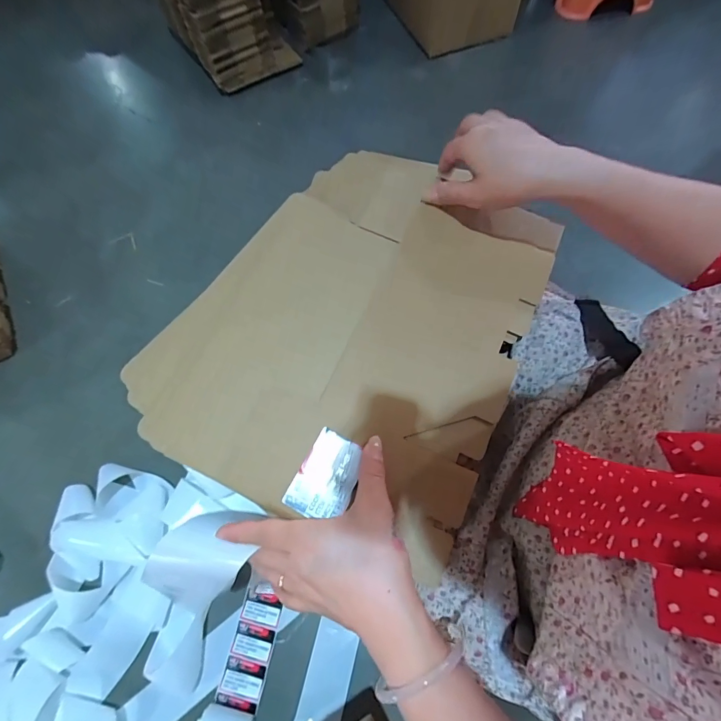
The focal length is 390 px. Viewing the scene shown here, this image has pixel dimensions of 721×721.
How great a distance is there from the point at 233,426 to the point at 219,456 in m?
0.029

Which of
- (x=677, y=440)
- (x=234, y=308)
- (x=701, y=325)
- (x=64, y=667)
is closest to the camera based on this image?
(x=677, y=440)

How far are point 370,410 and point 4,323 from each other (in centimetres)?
99.3

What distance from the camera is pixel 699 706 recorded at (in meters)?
0.158

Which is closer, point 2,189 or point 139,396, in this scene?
point 139,396

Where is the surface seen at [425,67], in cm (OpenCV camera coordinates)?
(20.3, -91.8, 122.6)

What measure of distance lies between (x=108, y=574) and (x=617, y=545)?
0.829m

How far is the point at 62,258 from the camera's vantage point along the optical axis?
1043 mm

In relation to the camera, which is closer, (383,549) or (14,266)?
(383,549)

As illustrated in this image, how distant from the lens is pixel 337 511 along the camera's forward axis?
0.323 meters

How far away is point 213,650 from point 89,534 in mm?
304

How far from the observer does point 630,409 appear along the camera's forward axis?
0.287 m

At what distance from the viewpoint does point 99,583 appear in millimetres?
720

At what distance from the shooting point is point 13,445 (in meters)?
0.821

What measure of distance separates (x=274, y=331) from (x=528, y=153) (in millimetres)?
282

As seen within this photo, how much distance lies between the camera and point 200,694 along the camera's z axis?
0.662m

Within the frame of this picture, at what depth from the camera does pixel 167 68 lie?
1511 millimetres

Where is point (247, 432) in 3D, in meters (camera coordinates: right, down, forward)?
(-0.103, 0.066, 0.358)

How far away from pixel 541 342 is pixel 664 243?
130mm

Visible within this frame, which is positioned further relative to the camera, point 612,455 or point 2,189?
point 2,189

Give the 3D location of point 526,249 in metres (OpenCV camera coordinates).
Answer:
(0.172, -0.115, 0.405)

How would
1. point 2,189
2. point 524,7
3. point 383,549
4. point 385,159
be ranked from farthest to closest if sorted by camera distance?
point 524,7 → point 2,189 → point 385,159 → point 383,549

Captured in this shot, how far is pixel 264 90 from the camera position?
1186mm
